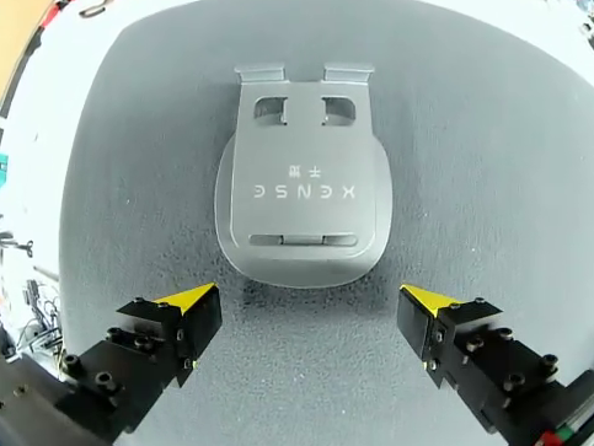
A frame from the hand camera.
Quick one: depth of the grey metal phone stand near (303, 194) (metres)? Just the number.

0.101

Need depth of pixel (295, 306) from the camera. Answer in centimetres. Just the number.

11.8

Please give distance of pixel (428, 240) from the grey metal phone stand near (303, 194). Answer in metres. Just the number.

0.066

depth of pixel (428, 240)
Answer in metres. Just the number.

0.115

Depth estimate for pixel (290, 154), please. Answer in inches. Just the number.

4.0

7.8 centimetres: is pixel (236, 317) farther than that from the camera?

yes

